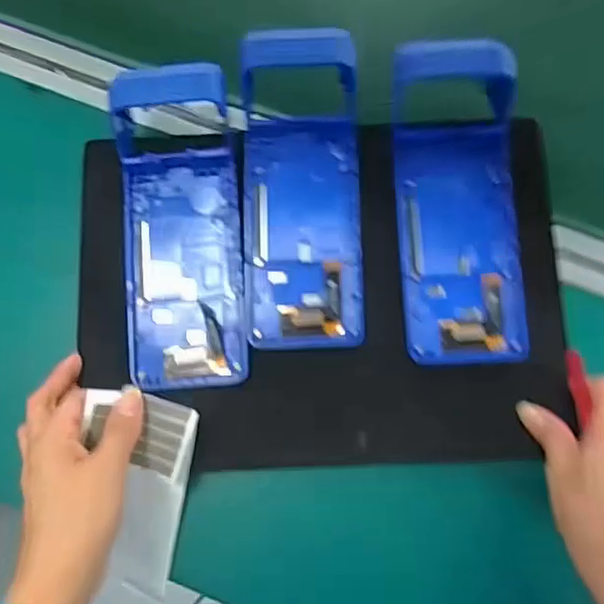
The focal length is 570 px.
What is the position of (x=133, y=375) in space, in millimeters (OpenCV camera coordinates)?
(-117, 51, 398)

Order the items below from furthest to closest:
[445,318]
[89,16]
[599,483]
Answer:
[89,16]
[445,318]
[599,483]

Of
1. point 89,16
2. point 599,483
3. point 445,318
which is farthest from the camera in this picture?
point 89,16

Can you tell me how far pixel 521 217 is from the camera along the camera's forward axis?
40.9 centimetres

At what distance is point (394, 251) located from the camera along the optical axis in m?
0.408

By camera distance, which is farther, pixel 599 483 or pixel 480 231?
pixel 480 231

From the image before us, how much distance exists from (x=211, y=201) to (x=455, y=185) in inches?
6.97

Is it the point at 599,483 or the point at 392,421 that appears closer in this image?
the point at 599,483

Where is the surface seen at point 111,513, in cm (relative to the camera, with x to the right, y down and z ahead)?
(-10.7, 11.9, 32.3)

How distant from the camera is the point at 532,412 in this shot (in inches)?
15.22

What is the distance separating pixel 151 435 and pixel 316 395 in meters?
0.117

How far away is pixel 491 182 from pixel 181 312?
0.240 m

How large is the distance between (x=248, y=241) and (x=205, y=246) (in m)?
0.032

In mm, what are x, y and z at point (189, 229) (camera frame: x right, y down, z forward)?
(-83, -53, 420)

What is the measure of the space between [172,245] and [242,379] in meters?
0.111

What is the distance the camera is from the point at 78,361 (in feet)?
1.323

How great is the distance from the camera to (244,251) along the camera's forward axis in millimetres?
411

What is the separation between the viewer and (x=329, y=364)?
413mm

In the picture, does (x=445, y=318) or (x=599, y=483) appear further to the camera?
(x=445, y=318)

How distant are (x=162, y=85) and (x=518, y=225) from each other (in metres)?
0.269

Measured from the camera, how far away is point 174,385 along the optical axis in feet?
1.309

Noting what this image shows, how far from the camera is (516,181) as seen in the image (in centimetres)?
41.1

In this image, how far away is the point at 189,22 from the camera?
0.931m
